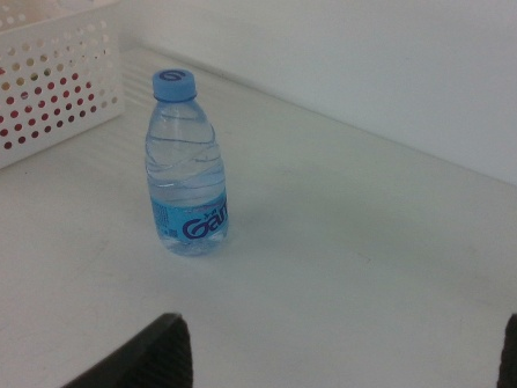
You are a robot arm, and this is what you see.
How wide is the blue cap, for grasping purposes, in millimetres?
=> My estimate is 31 millimetres.
